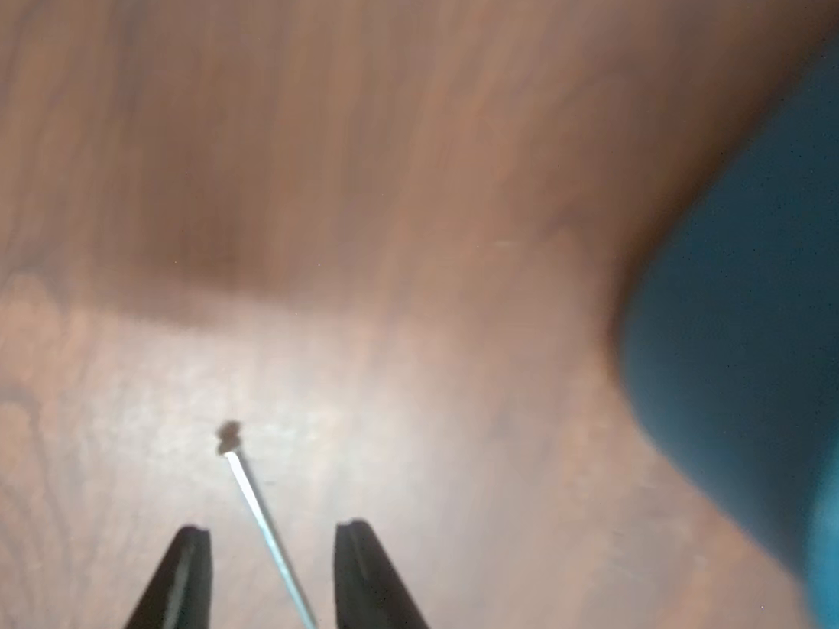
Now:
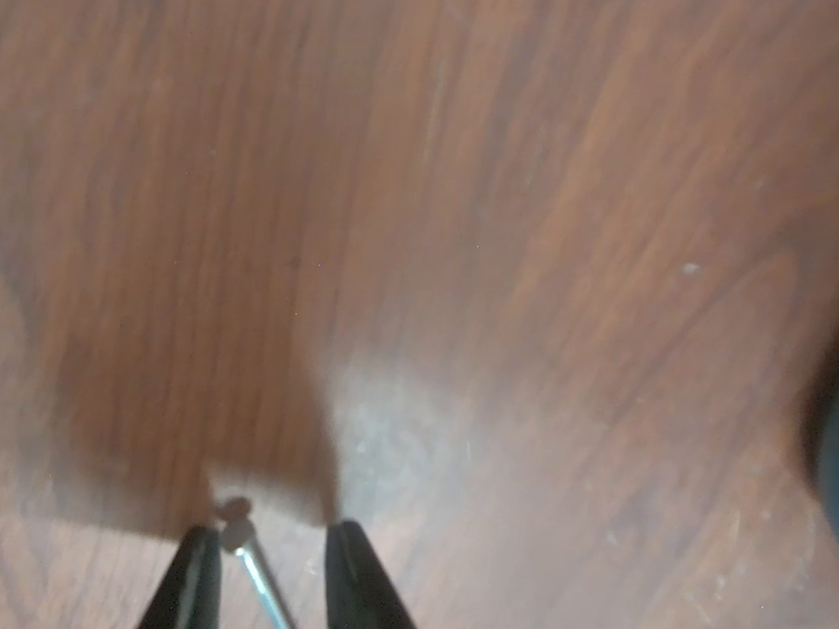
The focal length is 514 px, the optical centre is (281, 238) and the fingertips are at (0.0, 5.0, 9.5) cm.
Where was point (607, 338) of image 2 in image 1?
[453, 298]
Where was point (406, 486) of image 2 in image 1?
[329, 416]
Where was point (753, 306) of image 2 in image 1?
[553, 267]
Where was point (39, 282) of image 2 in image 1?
[68, 283]
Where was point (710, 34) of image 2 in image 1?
[480, 95]
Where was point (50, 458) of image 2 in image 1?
[79, 404]
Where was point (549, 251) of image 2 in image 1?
[400, 239]
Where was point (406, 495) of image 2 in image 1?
[330, 423]
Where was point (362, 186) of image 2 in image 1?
[269, 207]
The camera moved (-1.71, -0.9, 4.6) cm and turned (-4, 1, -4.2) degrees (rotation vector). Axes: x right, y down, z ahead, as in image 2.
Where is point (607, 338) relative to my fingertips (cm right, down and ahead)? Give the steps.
Match in image 1: (453, 298)
Lens distortion: small
With the camera's turn undone = (453, 298) rotated by (4, -1, 4.2) degrees = (439, 274)
Shift in x = 439 - 607 = -168 px
Pixels from centre = 439 - 281 = 158 px
Depth = (focal length * move right - pixels from centre * move ahead) / shift = (514 * (-1.71) - 158 * 4.6) / (-168) = (-878.94 - 726.8) / (-168) = -1605.74 / (-168) = 9.6 cm
Right of the camera ~ 6.1 cm
Down from the camera ~ 1.7 cm
Offset = (right, down, depth) - fingertips = (6.1, 1.7, 9.6) - (0.0, 5.0, 9.5) = (6.1, -3.3, 0.1) cm
If I closed now, would that point be between the fingertips? no
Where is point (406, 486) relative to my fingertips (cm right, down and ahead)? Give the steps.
Match in image 1: (329, 416)
Lens distortion: small
With the camera's turn undone = (329, 416) rotated by (4, -1, 4.2) degrees = (307, 379)
Shift in y = 379 - 486 = -107 px
Pixels from centre = 379 - 238 = 141 px
Depth = (focal length * move down - pixels from centre * move ahead) / shift = (514 * (-0.9) - 141 * 4.6) / (-107) = (-462.6 - 648.6) / (-107) = -1111.2 / (-107) = 10.4 cm
Right of the camera ~ 2.5 cm
Down from the camera ~ 4.7 cm
Offset = (right, down, depth) - fingertips = (2.5, 4.7, 10.4) - (0.0, 5.0, 9.5) = (2.5, -0.3, 0.9) cm
If I closed now, would that point be between the fingertips? maybe
